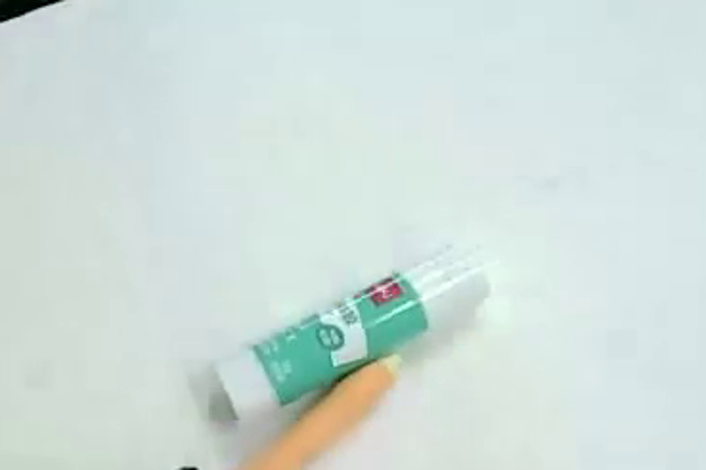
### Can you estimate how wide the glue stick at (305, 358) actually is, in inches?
That'd be about 0.8 in.

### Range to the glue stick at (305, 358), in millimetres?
I'd say 258 mm.

